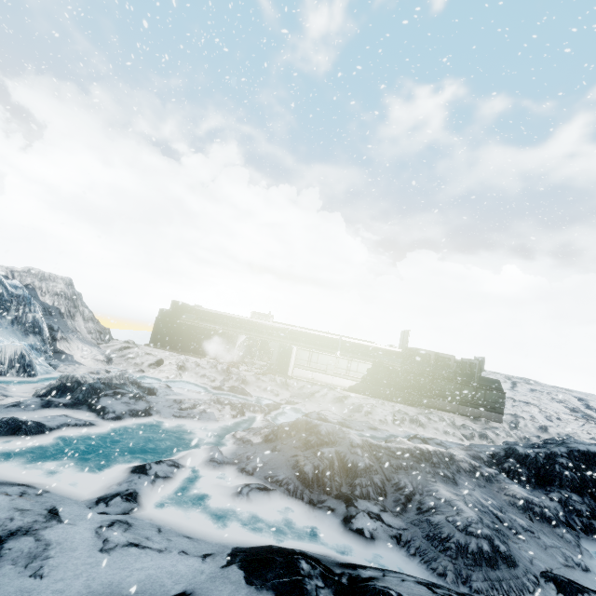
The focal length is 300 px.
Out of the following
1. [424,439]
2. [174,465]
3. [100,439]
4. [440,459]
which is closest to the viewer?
[174,465]

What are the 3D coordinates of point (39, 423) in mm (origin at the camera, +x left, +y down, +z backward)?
(8516, 4128, -9820)

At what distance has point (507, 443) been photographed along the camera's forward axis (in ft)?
67.5

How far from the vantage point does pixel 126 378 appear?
603 inches

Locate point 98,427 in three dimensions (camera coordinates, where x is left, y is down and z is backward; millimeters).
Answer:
(7410, 4819, -11055)

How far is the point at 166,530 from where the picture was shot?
6.51 m

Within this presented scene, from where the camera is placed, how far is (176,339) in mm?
28812

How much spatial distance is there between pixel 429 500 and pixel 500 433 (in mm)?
17050

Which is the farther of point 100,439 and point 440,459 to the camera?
point 440,459

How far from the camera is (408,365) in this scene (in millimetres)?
26969

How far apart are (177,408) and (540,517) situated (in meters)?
15.1

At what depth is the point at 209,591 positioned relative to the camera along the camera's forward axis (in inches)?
193

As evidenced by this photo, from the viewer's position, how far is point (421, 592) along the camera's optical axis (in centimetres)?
504

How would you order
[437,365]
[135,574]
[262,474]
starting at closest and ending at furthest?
[135,574], [262,474], [437,365]

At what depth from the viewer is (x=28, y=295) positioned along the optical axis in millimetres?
20250

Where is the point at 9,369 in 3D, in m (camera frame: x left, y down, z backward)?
(14.02, 3.47, -14.50)

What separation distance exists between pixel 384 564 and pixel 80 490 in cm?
780

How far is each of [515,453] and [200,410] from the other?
15654 mm

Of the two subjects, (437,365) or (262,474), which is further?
(437,365)

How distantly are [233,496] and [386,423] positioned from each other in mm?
14357

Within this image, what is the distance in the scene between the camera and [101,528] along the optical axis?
5.93 m

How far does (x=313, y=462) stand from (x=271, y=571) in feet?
15.8

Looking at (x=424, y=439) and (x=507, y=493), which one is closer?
(x=507, y=493)
